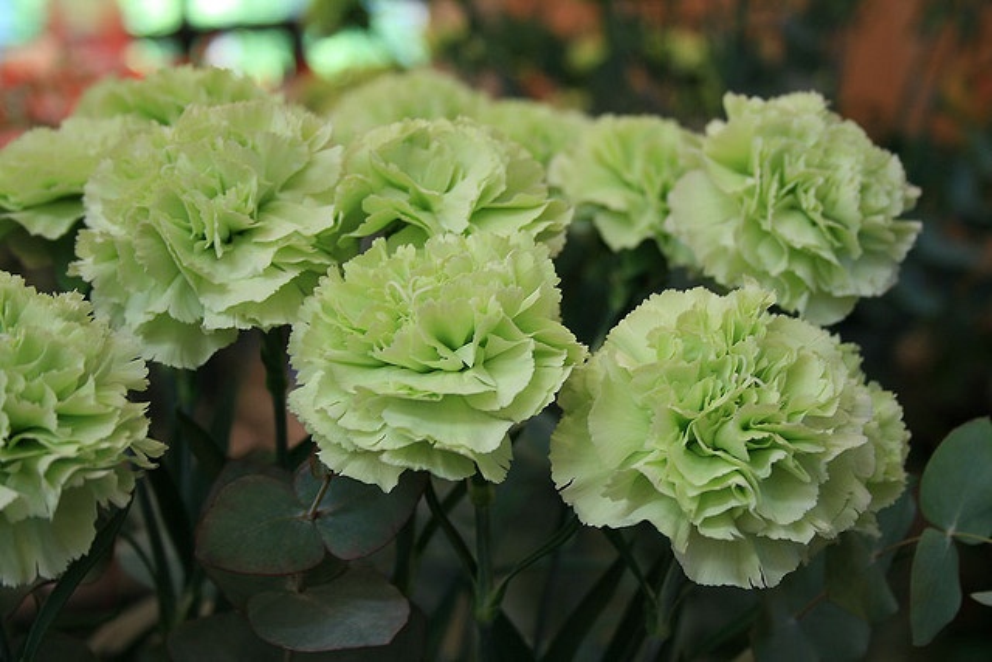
1. closer one? the flower stem at [278, 388] / the green carnation at [727, 434]
the green carnation
2. What does the green carnation at [727, 434] measure across? Roughly is fine.
about 7 cm
3. Estimate the physical length of the green leaf at [330, 614] from the picture. Roughly is fine.
about 3 cm
4. I want to know how far the green stem at [158, 560] is from the green leaf at [330, 614]. Roughly is fine.
about 8 cm
